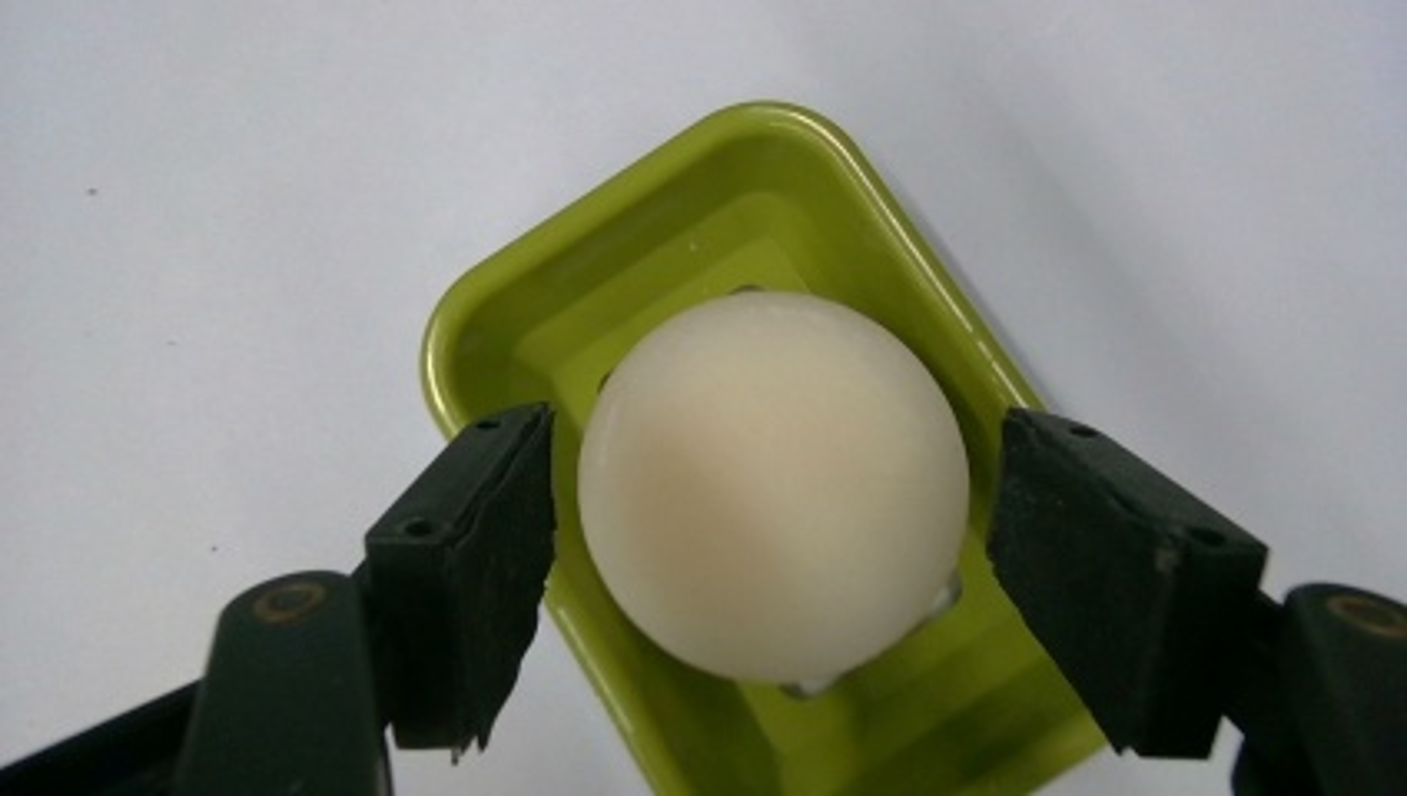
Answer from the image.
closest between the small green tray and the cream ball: the cream ball
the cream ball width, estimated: 0.063 metres
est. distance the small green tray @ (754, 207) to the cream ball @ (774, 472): 0.065 metres
